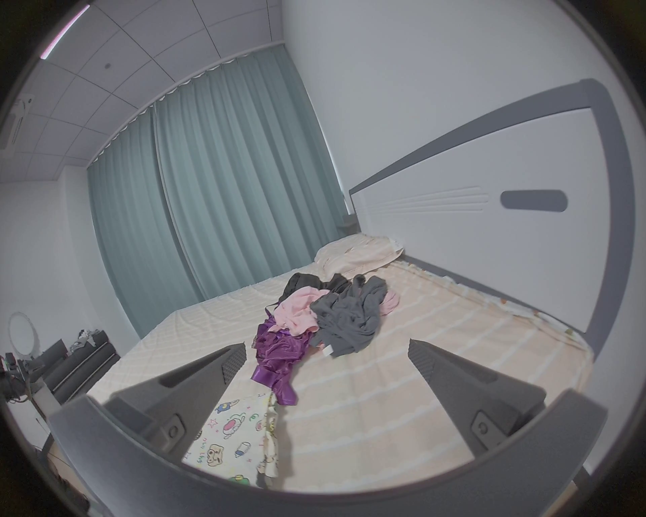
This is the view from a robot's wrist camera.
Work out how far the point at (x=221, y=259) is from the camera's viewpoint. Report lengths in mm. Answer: about 1603 millimeters
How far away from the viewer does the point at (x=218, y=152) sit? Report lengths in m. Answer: about 1.387 meters
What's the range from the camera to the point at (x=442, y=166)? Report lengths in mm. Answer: about 406 millimeters
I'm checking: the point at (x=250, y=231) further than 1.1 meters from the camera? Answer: yes
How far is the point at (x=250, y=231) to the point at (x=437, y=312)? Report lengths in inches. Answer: about 62.6 inches
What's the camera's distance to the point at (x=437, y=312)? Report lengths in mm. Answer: about 427 millimeters
